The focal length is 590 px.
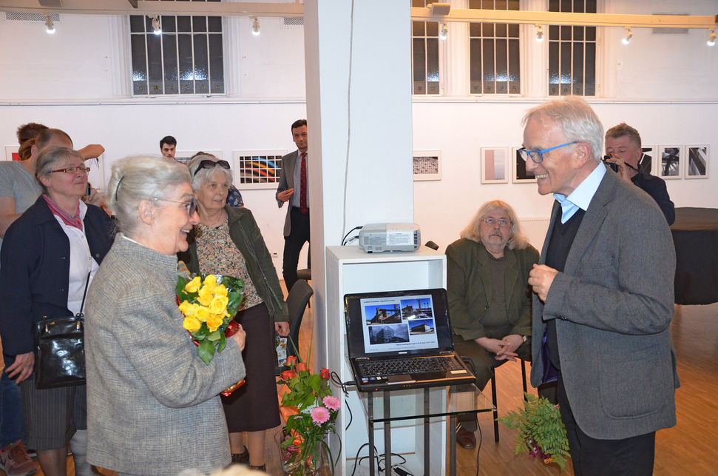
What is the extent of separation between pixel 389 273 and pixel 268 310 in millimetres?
737

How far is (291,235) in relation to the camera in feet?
19.8

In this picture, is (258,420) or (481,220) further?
(481,220)

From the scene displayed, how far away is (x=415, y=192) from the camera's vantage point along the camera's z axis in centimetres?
921

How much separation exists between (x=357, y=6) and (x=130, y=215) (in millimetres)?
1702

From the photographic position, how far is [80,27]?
8484 millimetres

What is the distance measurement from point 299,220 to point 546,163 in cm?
427

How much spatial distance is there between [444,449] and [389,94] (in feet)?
5.68

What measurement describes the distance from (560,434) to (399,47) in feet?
6.77

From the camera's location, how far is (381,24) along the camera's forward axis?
2.91m

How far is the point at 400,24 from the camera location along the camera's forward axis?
2.94m

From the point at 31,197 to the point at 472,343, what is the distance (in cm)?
276

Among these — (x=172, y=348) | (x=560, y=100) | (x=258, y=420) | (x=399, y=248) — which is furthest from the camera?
(x=258, y=420)

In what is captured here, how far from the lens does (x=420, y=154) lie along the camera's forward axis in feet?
30.4

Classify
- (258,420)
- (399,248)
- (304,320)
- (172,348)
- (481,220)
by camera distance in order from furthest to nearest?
(304,320) > (481,220) > (258,420) > (399,248) > (172,348)

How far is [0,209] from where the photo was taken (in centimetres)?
334

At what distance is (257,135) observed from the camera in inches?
350

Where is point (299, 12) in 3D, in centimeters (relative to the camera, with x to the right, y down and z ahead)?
(-78, -295, 770)

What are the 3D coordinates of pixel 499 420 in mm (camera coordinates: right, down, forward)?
(806, 1044, 3377)

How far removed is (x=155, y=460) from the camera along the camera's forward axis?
1.67m

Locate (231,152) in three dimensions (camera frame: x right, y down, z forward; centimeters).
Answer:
(-191, -129, 886)

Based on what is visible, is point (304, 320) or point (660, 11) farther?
point (660, 11)

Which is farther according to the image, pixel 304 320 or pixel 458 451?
pixel 304 320
